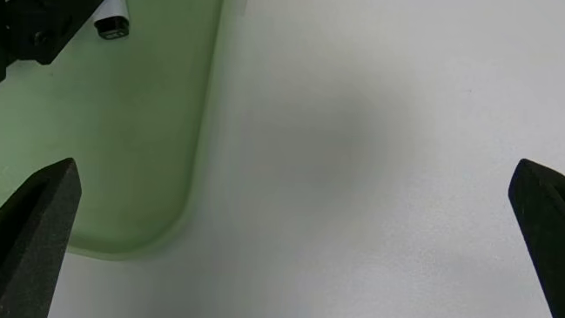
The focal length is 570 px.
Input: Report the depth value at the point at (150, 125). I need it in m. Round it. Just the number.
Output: 0.24
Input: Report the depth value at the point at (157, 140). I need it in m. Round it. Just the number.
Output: 0.24
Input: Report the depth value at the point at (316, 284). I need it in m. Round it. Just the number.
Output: 0.23
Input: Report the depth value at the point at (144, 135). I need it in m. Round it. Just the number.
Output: 0.24
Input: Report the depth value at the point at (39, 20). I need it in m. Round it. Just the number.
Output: 0.18
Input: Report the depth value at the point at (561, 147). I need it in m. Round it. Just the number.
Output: 0.23
